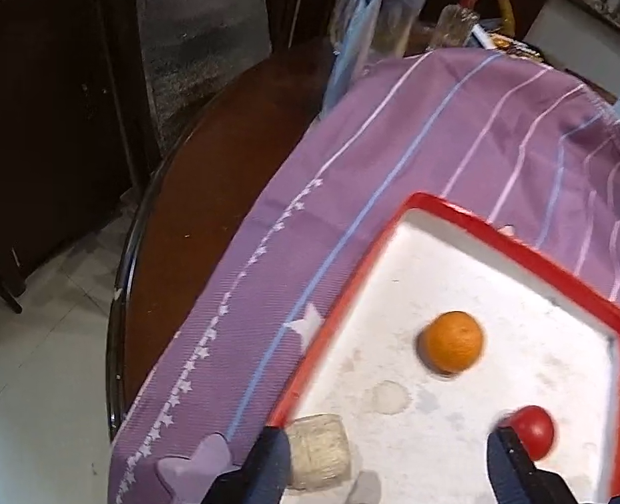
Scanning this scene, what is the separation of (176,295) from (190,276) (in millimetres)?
17

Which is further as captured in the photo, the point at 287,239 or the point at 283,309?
the point at 287,239

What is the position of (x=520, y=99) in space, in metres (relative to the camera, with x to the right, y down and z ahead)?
(0.205, -0.167, 0.363)

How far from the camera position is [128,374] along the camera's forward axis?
228 millimetres

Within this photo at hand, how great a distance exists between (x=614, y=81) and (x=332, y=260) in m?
1.593

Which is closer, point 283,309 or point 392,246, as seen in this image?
point 283,309

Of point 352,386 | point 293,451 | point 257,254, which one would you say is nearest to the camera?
point 293,451

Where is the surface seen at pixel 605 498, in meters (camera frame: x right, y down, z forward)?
(0.178, 0.147, 0.168)

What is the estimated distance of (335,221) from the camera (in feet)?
0.905

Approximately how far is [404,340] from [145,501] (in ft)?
0.574

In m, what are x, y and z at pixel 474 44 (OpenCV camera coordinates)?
(0.243, -0.351, 0.570)

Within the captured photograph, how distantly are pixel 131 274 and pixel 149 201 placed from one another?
71 millimetres

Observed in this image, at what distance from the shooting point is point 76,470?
76.6 centimetres

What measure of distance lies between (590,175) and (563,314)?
0.725ft

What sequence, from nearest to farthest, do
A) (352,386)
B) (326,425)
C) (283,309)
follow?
1. (326,425)
2. (352,386)
3. (283,309)

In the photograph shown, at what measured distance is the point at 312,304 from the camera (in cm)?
23.7

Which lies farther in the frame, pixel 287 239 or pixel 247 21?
pixel 247 21

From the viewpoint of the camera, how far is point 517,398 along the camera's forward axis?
212 mm

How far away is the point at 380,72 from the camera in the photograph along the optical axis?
1.118ft

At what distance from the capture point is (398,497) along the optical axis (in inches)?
6.79

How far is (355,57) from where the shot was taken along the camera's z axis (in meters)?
0.338

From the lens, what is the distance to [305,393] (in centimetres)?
20.2

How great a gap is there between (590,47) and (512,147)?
4.556 ft
